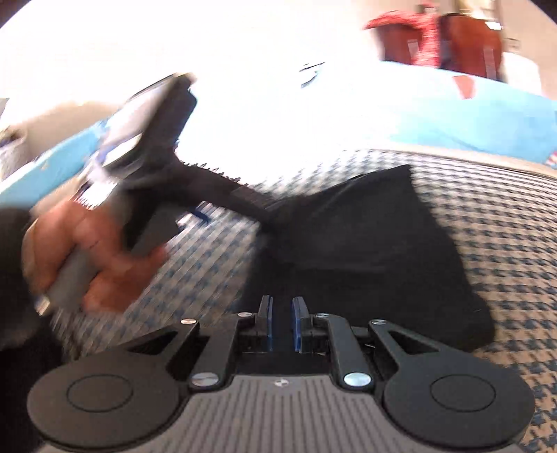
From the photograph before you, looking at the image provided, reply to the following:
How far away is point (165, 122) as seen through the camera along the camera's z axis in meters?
0.138

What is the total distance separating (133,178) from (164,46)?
1075 mm

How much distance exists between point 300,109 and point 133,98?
0.393 meters

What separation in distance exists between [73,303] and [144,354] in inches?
4.62

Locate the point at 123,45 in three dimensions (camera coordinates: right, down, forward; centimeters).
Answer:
(-63.6, -79.6, 67.5)

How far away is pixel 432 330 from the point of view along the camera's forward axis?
0.148m

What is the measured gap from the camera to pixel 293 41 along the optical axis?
1031mm

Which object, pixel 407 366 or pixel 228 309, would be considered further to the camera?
pixel 228 309

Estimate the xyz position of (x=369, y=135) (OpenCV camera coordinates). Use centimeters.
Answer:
(17.3, -20.9, 45.6)

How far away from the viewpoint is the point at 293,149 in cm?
49.4

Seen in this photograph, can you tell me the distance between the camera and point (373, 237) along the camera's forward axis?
222 mm

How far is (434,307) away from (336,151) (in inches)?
14.53

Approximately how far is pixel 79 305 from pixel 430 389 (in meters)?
0.189

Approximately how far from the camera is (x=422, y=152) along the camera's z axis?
404 millimetres

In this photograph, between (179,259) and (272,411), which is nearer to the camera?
(272,411)

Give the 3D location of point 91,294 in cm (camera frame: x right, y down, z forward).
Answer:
(-12.3, 3.4, 13.4)

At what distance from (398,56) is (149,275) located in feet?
5.114

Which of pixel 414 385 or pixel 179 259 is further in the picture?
pixel 179 259

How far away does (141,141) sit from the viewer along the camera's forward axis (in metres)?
0.127

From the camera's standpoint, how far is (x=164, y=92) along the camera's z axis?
0.432ft

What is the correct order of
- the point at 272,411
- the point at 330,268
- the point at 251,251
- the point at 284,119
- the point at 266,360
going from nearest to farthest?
1. the point at 272,411
2. the point at 266,360
3. the point at 330,268
4. the point at 251,251
5. the point at 284,119

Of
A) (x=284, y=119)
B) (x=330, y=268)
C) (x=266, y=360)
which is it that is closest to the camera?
(x=266, y=360)

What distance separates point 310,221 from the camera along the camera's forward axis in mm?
267
